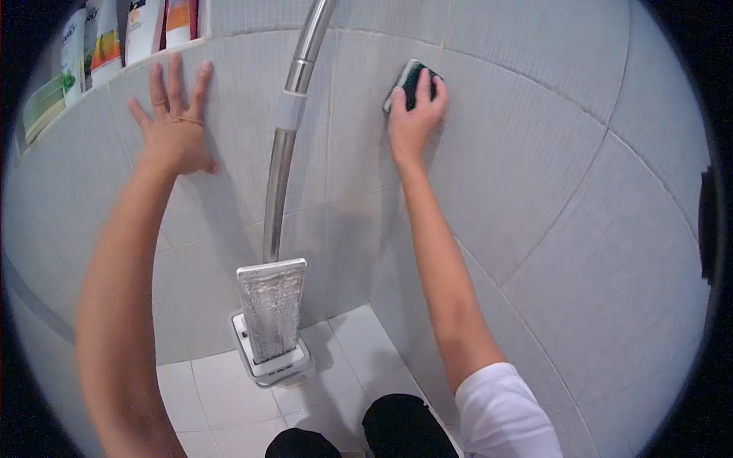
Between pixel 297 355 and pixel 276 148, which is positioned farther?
pixel 297 355

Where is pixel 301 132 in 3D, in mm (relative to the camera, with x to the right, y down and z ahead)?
(-83, -131, 305)

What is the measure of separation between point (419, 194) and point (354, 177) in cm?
15.2

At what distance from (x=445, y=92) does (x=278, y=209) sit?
0.978ft

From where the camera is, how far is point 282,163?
0.736 ft

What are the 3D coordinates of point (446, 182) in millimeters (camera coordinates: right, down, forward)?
(151, -75, 386)

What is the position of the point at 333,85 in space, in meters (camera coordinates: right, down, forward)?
(-0.037, -0.191, 0.277)

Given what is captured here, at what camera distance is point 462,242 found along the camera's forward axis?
1.276 feet

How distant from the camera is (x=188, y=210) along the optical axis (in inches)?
11.31

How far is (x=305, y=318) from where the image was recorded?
29.57 inches

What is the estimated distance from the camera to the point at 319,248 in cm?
51.7

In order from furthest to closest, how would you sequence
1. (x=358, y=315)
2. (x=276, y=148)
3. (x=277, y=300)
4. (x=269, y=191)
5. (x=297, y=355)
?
(x=358, y=315) > (x=297, y=355) > (x=277, y=300) > (x=269, y=191) > (x=276, y=148)

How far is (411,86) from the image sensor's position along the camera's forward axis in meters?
0.292

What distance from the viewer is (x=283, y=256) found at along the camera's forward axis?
1.539 feet

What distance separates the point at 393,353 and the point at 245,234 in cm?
67.9

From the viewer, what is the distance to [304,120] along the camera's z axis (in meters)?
0.294

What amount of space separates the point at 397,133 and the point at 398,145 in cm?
1.8

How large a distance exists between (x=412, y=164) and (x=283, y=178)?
0.566 ft

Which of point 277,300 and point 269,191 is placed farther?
point 277,300

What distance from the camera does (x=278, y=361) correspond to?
414 mm

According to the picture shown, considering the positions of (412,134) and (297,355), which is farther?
(297,355)

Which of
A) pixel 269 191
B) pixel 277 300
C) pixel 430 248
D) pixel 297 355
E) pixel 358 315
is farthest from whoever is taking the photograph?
pixel 358 315

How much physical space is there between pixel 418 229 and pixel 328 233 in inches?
9.34
